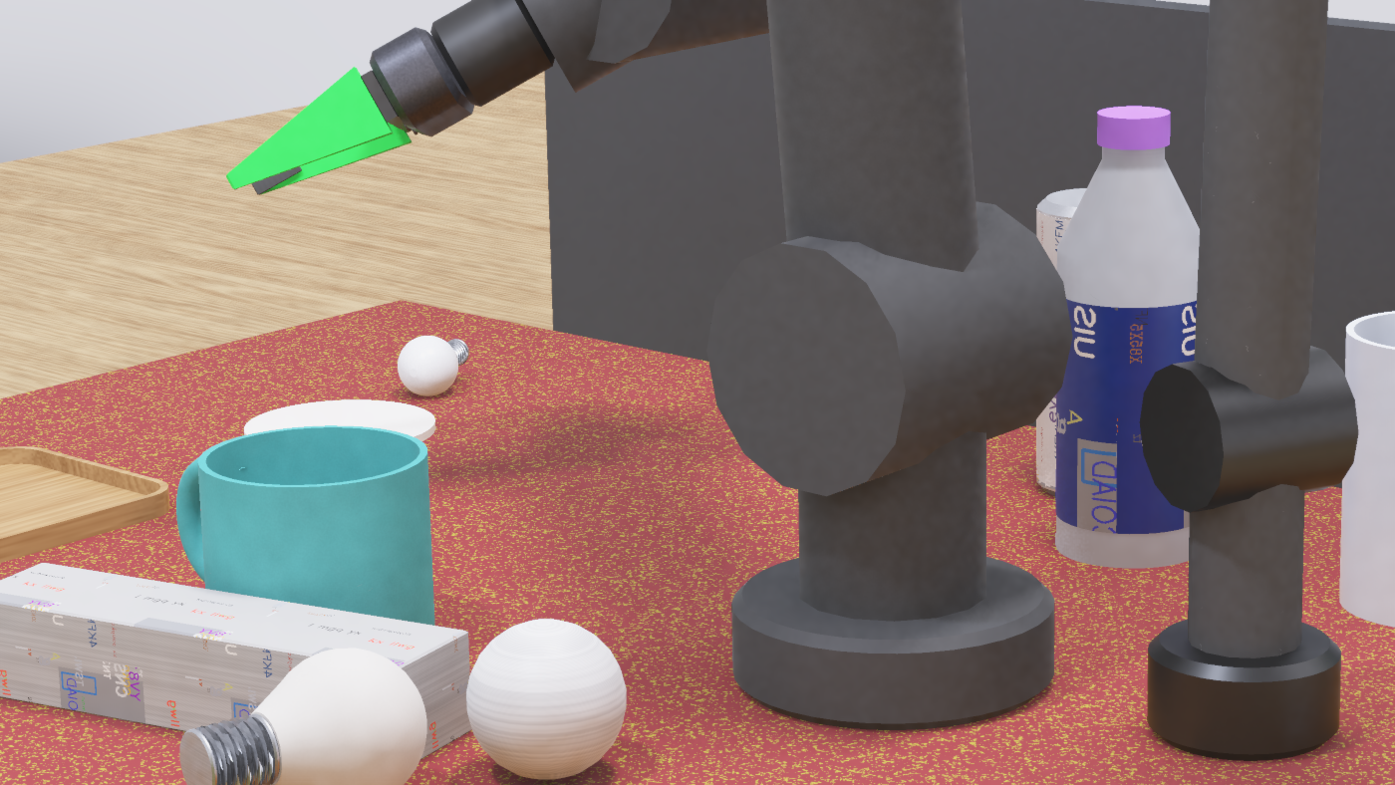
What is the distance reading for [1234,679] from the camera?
48.95 inches

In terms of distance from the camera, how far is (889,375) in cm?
125.1

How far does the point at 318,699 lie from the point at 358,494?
144mm

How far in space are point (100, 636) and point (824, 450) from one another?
281 millimetres

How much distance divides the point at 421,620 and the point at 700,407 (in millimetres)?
404

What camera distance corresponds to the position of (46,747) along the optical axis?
129.4 centimetres

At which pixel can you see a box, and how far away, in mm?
[197,650], 1294 mm

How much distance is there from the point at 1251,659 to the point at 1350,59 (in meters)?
0.520

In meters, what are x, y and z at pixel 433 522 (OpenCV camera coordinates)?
(-0.117, 0.058, 1.564)

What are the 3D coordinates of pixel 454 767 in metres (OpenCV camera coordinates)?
(-0.087, 0.135, 1.265)

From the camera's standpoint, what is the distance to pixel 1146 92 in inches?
69.92

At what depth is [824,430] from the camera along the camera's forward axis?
1.277 meters

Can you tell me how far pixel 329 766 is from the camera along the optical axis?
3.936 feet

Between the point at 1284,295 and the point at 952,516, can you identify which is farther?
the point at 952,516

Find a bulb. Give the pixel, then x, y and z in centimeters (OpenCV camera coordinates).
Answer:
(318, 728), at (-12.9, 11.4, 119.8)

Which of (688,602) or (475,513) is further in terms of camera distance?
(475,513)

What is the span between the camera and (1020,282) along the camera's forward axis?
4.274 feet

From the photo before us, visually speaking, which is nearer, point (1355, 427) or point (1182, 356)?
point (1355, 427)

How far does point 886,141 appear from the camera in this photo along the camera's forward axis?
1.264 m
